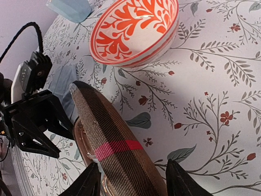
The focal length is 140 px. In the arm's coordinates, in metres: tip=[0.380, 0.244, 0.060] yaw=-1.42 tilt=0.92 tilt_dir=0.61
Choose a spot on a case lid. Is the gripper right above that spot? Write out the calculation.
Case lid: at (118, 139)
Going straight down, the gripper lands at: (132, 168)
Gap right in the picture ~ -0.002 m
Gap up in the picture ~ 0.022 m
Picture right, in the arm's axes = (cos(yaw), sin(yaw)) = (cos(-1.42), sin(-1.42)) = (0.150, -0.989)
Picture up, in the arm's axes = (-sin(yaw), cos(yaw)) = (0.989, 0.150)
Move = gap right * picture right + gap up * picture up = -0.002 * (0.150, -0.989) + 0.022 * (0.989, 0.150) = (0.021, 0.005) m
New position = tip + move = (0.380, 0.244) + (0.021, 0.005) = (0.401, 0.249) m
Distance to move = sqrt(0.021**2 + 0.005**2) = 0.022 m
Lined up (within 0.02 m)? 0.022 >= 0.02, so no
